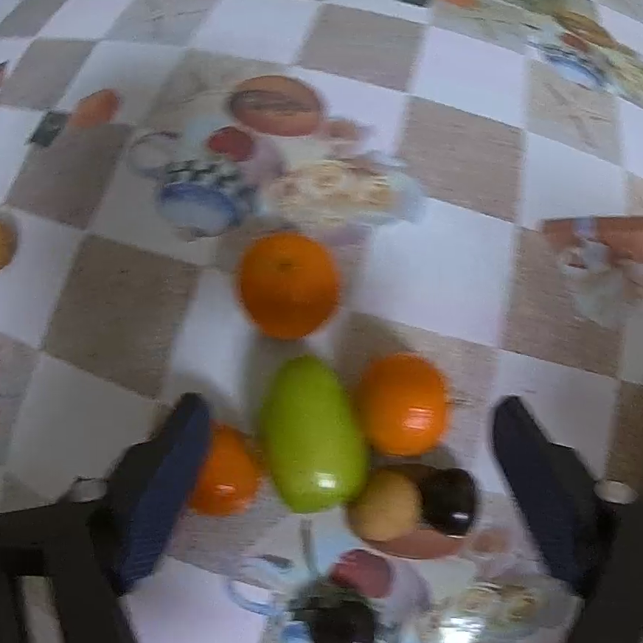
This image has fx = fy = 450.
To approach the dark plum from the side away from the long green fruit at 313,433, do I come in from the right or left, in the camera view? right
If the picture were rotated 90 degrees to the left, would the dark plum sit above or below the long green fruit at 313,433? above
